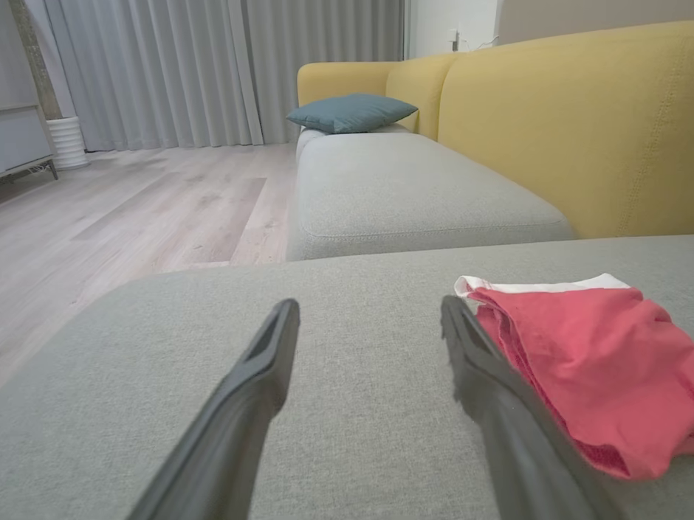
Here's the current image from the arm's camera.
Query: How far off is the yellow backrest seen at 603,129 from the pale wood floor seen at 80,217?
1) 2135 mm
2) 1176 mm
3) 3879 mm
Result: 1) 2135 mm
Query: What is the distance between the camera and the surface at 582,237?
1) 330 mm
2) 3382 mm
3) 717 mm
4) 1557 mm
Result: 3) 717 mm
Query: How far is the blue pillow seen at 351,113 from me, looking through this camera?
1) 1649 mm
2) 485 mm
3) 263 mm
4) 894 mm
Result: 1) 1649 mm
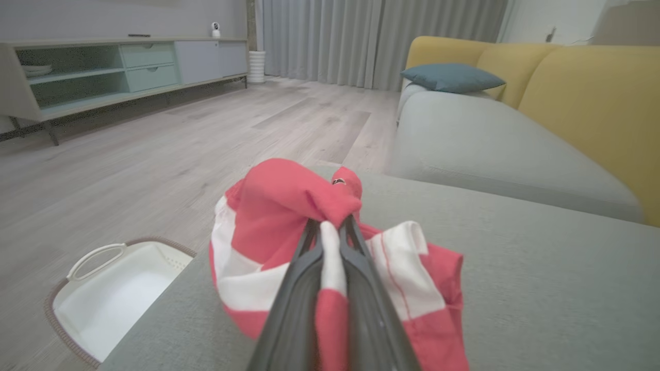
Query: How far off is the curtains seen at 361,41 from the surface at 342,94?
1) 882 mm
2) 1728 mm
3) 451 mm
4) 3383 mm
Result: 1) 882 mm
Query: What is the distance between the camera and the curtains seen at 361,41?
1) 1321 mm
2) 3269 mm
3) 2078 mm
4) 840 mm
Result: 2) 3269 mm
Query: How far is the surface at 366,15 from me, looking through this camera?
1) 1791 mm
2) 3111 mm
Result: 2) 3111 mm
